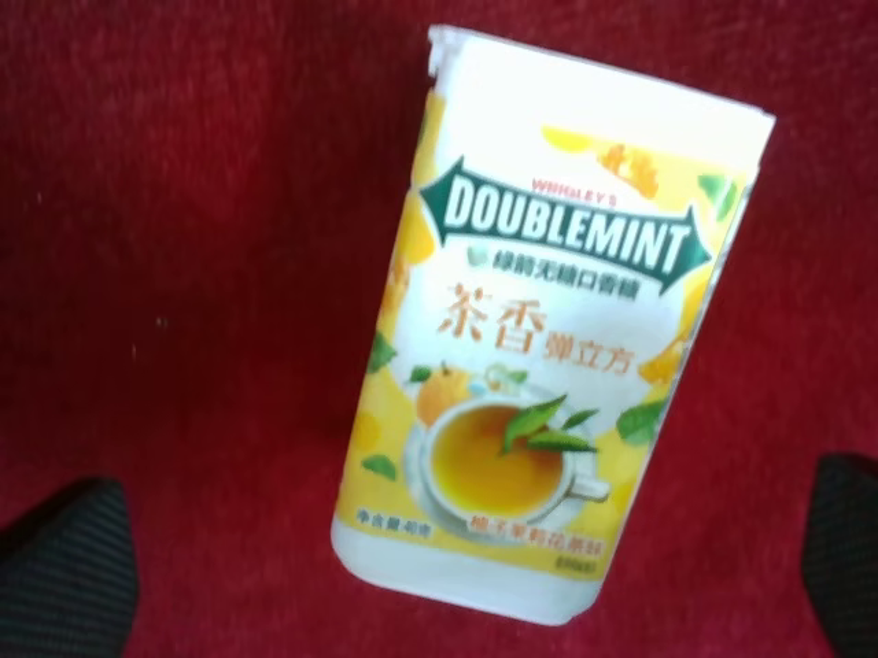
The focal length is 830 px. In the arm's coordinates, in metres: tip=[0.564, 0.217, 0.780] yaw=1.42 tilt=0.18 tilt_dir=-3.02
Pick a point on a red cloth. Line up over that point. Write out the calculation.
Red cloth: pixel (206, 156)
Where the gripper would land: (468, 525)
Gap right in the image: about -0.043 m
Gap up in the image: about 0.052 m
Image right, in the arm's axes = (cos(yaw), sin(yaw)) = (cos(1.42), sin(1.42)) = (0.150, 0.989)
Image up, in the arm's axes = (-sin(yaw), cos(yaw)) = (-0.989, 0.150)
Move = gap right * image right + gap up * image up = -0.043 * (0.150, 0.989) + 0.052 * (-0.989, 0.150) = (-0.058, -0.035) m
Target = tip + move = (0.564, 0.217) + (-0.058, -0.035) = (0.506, 0.182) m
Length of the move = sqrt((-0.058)^2 + (-0.035)^2) = 0.068 m
Lined up to begin with (within 0.02 m)? 0.068 >= 0.02, so no
